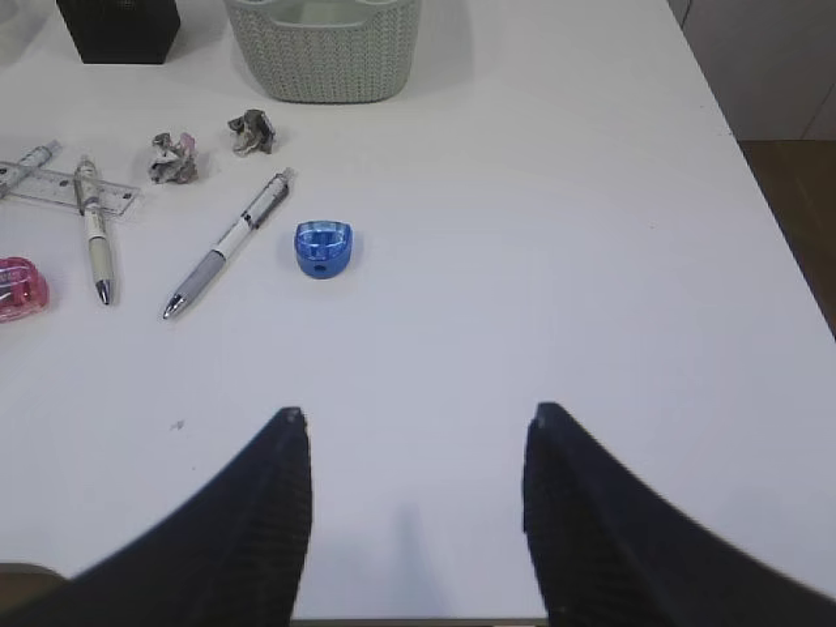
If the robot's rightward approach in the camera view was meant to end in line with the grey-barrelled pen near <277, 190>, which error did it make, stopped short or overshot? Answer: Overshot.
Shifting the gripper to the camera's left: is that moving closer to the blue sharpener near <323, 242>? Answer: Yes.
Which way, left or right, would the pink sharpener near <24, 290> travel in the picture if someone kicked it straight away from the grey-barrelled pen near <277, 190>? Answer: Left.
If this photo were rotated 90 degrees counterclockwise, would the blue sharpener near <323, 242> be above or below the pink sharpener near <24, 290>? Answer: Above.
